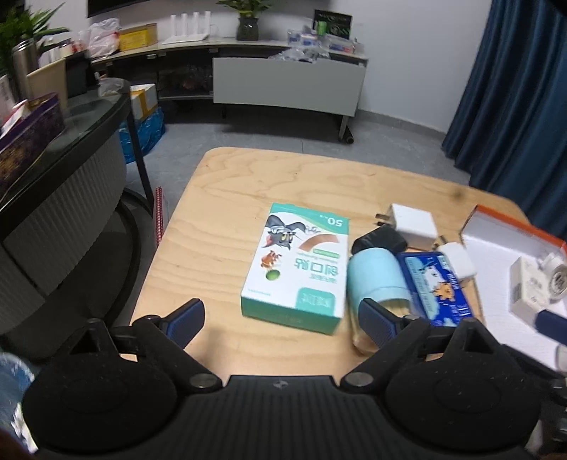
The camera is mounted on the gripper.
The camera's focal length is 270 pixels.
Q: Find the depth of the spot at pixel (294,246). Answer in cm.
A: 19.7 cm
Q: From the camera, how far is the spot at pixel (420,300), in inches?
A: 6.8 in
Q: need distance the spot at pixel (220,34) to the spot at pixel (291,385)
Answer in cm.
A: 149.5 cm
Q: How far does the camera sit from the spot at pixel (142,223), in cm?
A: 71.3 cm
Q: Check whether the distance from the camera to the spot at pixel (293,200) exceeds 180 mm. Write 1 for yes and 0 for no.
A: 1
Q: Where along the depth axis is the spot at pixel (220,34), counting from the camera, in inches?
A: 40.1 in
